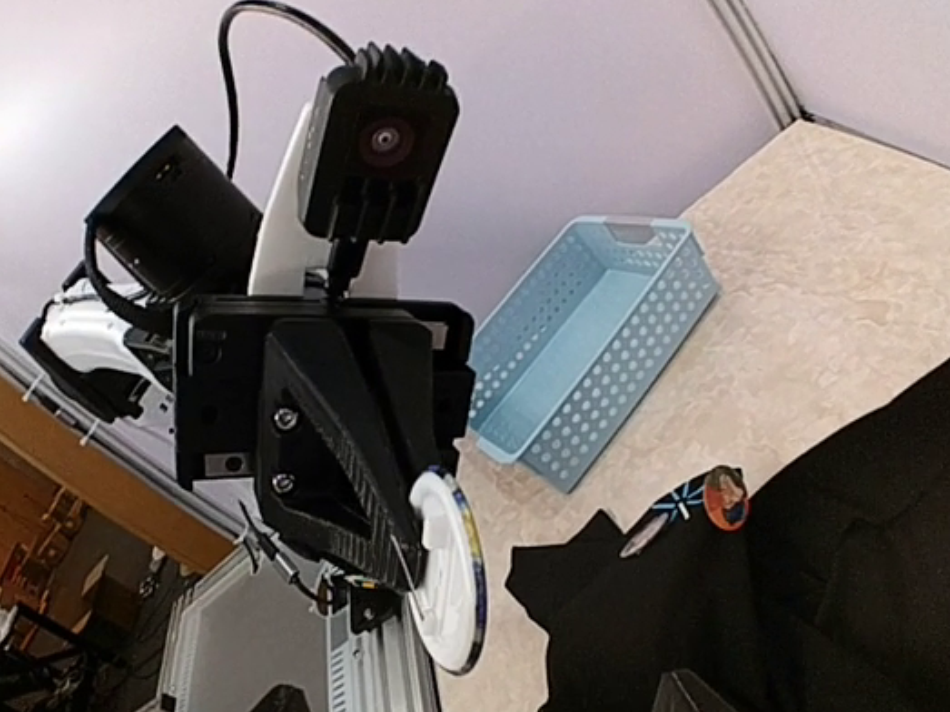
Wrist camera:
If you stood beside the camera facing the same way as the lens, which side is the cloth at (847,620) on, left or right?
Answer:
right
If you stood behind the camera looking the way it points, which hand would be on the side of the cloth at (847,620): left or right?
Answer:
right
